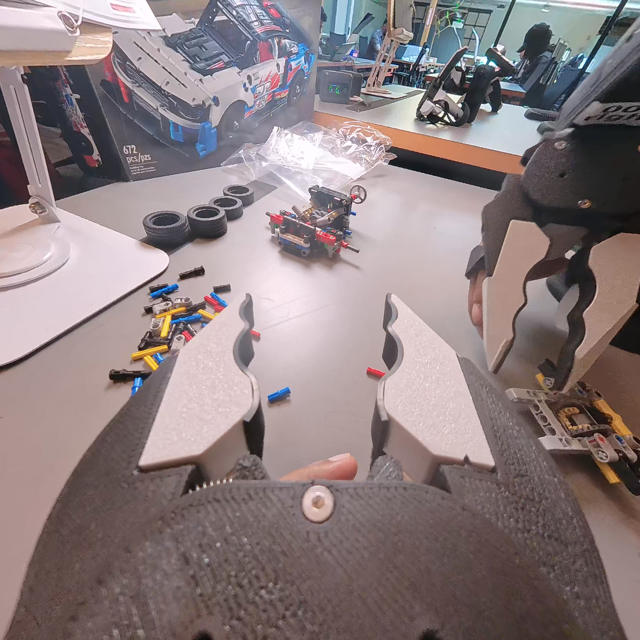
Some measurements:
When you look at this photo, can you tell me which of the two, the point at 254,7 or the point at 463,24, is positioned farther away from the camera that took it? the point at 463,24
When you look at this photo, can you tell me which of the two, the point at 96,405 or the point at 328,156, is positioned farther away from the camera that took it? the point at 328,156
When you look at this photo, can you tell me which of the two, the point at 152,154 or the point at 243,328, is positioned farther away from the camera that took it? the point at 152,154
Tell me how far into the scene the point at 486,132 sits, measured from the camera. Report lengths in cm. ~65.3 cm
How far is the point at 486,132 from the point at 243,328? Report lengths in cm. ~83.8 cm
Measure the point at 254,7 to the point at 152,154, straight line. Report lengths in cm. ~25.6 cm
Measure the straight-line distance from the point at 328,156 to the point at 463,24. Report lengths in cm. ~620.4 cm
